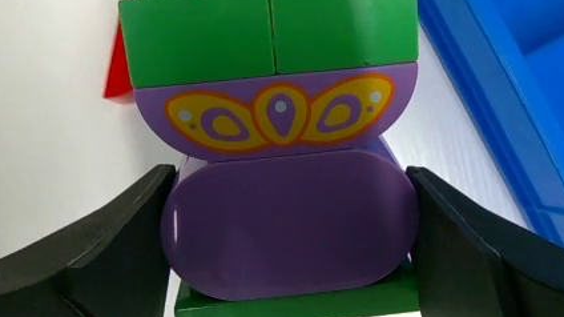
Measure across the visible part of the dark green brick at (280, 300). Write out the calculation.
Real size ≈ 6.0 cm
Endpoints: (176, 310), (417, 288)
Apparent size = √((417 − 176)² + (310 − 288)²) = 242 px
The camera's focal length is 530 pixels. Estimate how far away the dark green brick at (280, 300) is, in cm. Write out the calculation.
Depth = focal length × real size / apparent size = 530 × 6.0 / 242 = 13.1 cm
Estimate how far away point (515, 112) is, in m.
0.268
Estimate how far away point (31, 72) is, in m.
0.322
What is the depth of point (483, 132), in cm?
31.6
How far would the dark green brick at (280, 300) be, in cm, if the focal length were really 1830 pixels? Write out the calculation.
Depth = focal length × real size / apparent size = 1830 × 6.0 / 242 = 45.4 cm
